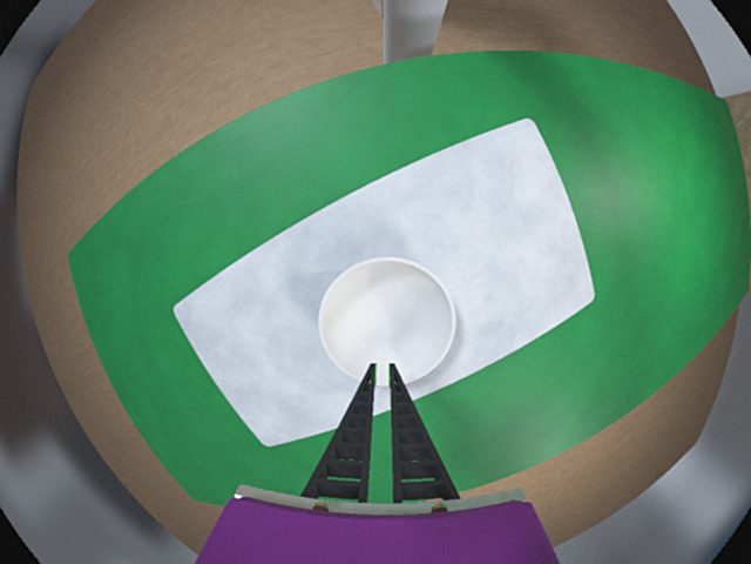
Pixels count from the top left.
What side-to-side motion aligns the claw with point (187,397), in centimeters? For point (187,397): 27.8 centimeters left.
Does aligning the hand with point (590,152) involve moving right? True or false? true
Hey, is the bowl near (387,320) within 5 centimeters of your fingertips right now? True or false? false
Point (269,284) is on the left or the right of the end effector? It's left for point (269,284).
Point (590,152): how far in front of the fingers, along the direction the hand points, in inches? Around 3.5 inches to go.
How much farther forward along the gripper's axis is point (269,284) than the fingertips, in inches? 3.5 inches forward.
